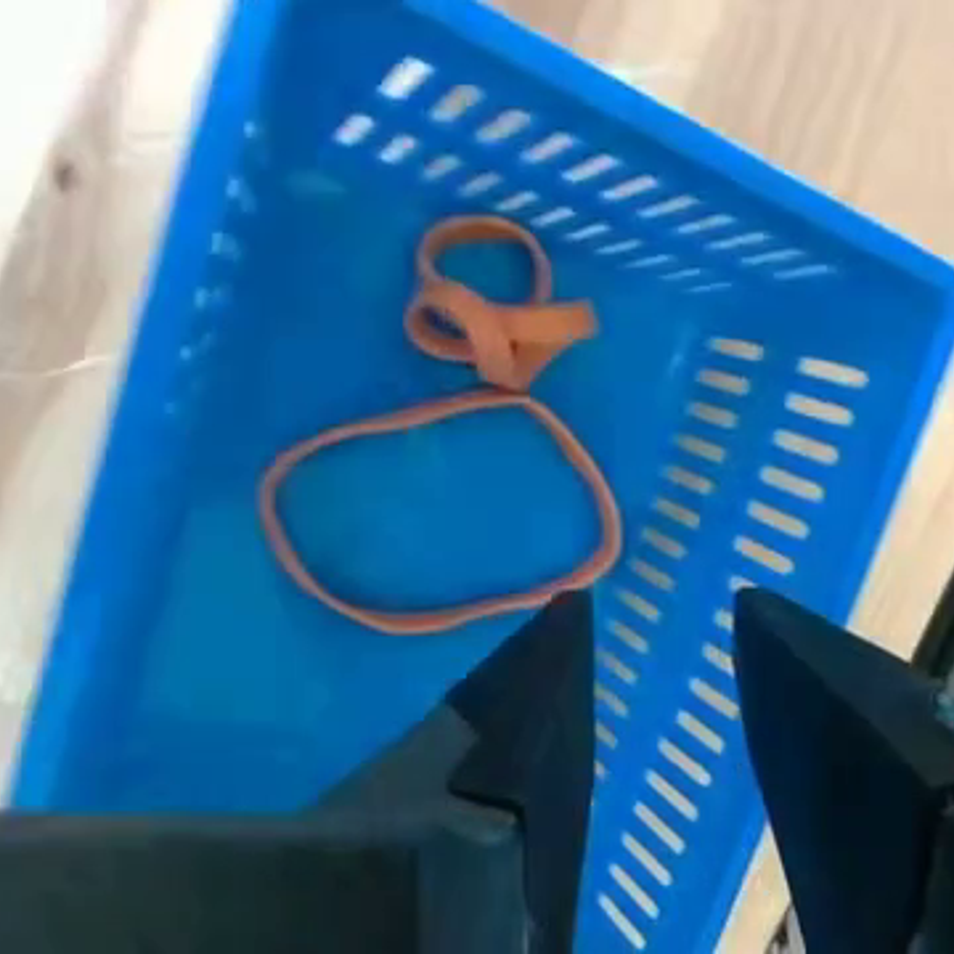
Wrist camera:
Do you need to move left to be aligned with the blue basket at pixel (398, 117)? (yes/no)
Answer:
yes
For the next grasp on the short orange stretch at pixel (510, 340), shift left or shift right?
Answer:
Should be left.
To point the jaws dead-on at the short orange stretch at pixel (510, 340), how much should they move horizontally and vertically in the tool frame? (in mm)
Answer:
You'd move 23 millimeters left and 27 millimeters up.
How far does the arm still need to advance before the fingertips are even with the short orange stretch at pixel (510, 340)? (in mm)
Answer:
Around 56 millimeters forward.
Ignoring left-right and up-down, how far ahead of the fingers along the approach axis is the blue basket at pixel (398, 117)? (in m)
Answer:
That'd be 0.032 meters.
